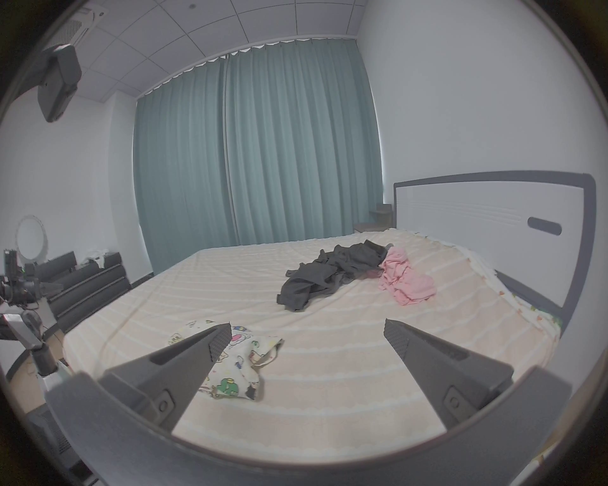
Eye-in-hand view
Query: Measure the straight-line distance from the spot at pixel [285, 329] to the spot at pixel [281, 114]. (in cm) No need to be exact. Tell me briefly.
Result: Approximately 195 cm.
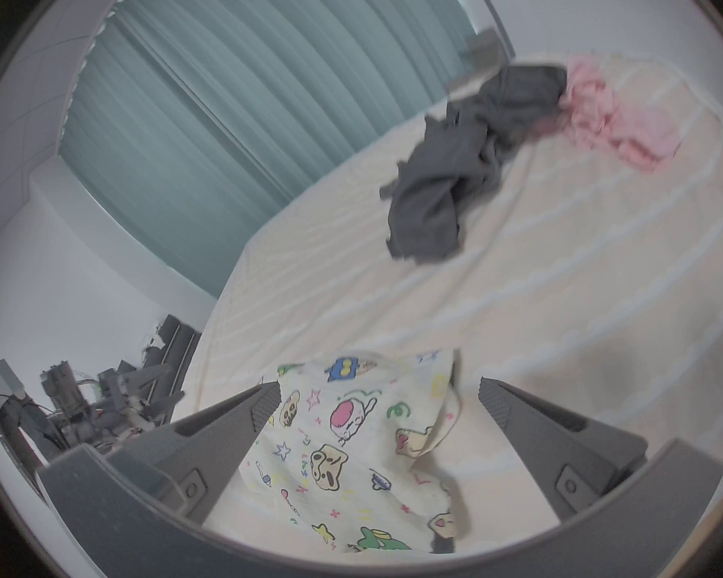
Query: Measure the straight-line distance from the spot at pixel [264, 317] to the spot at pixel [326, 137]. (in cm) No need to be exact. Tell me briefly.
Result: Approximately 126 cm.
